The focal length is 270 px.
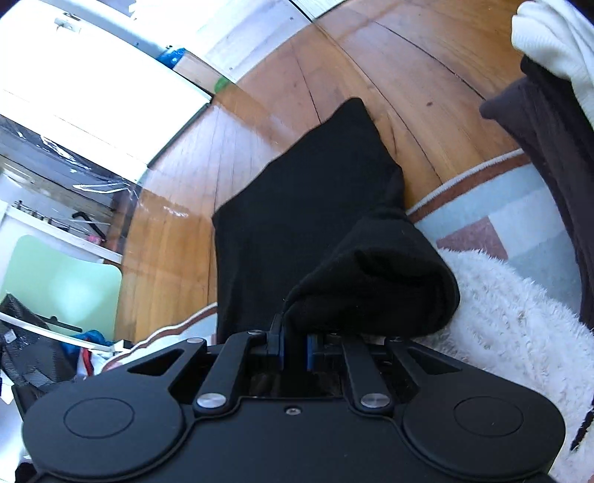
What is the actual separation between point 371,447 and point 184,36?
4.365 feet

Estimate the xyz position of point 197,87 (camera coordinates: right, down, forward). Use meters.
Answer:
(-0.475, -0.849, 1.131)

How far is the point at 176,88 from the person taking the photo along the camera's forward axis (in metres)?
1.11

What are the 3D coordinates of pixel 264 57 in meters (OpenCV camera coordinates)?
(-0.128, -0.877, 0.979)

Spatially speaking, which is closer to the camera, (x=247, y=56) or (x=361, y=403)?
(x=361, y=403)

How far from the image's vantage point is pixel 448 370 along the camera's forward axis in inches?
2.77

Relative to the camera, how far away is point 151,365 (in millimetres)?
73

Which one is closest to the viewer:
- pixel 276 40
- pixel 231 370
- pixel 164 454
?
pixel 164 454

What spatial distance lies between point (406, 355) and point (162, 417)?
71 mm

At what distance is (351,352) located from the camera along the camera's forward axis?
8.5 centimetres

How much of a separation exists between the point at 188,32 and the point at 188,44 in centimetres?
6.1

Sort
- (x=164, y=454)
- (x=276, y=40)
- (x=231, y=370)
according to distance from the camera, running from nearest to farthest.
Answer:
(x=164, y=454) < (x=231, y=370) < (x=276, y=40)

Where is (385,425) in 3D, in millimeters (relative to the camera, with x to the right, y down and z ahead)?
(20, 36, 50)

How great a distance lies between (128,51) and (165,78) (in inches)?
10.09

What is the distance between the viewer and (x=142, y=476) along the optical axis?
34mm

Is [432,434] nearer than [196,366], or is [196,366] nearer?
[432,434]

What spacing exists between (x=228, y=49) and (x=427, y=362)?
130.1 cm

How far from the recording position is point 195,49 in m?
0.89

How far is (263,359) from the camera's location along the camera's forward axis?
0.299 feet

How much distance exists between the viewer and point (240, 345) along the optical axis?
0.09 meters

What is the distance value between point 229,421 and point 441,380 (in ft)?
0.18

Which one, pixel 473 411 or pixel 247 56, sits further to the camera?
pixel 247 56

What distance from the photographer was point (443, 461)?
37 millimetres
